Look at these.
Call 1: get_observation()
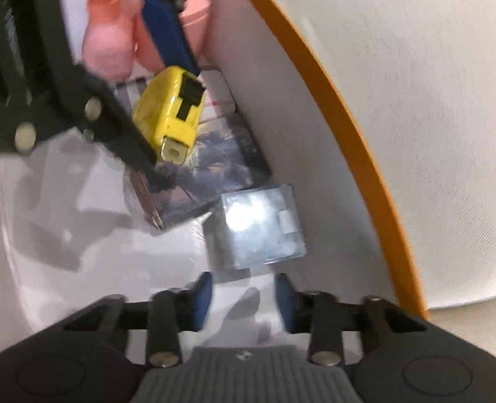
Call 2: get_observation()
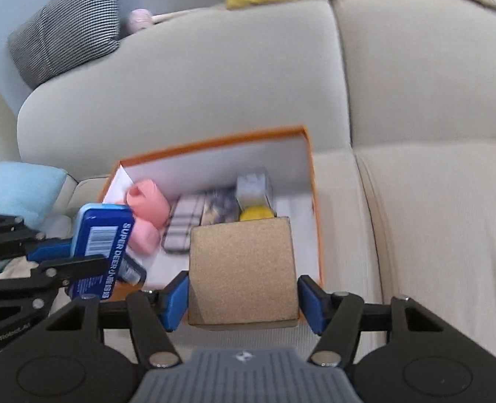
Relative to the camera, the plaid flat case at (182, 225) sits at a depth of 0.420 m.
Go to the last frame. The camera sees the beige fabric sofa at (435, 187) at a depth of 0.375 m.
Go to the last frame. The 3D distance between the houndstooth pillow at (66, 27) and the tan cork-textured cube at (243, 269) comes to 0.703 m.
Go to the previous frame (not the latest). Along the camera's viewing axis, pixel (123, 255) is 0.176 m out.
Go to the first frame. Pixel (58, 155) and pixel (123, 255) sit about 0.100 m from each other.
